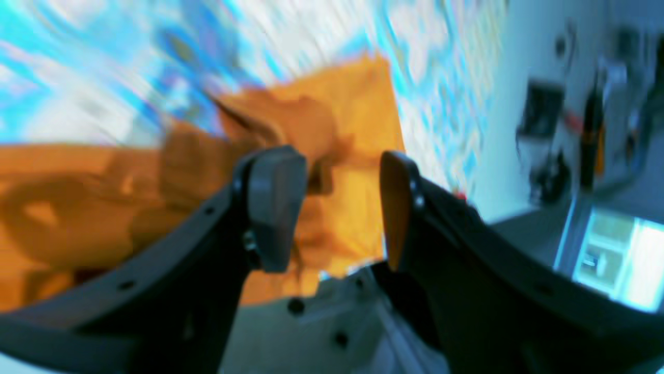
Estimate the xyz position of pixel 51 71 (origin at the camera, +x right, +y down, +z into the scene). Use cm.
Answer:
(-12.8, -5.3, 12.8)

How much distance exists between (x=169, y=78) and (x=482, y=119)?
35.0 cm

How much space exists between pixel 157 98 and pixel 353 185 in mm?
151

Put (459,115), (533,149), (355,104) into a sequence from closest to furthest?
(355,104) < (459,115) < (533,149)

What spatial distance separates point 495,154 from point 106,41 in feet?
1.438

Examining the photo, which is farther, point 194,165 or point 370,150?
point 370,150

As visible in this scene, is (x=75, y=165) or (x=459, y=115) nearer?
(x=75, y=165)

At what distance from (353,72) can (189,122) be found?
12.8 centimetres

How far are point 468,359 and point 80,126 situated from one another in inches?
7.35

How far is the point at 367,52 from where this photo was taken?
0.752ft

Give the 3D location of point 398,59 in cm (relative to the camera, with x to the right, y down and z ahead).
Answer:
(6.0, -11.4, 25.1)

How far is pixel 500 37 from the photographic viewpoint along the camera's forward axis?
341 mm

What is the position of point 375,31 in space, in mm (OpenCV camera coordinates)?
(36, -127, 229)

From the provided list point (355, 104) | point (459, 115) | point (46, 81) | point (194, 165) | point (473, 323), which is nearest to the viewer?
point (473, 323)

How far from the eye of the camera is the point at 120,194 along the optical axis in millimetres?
157

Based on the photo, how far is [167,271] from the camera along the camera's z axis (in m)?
0.059

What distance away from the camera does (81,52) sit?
0.435 feet

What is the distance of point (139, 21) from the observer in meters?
0.142

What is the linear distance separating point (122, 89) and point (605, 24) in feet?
2.735

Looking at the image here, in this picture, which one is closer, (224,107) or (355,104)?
(224,107)

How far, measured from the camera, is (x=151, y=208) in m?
0.168

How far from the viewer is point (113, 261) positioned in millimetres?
162

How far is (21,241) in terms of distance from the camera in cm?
13.6
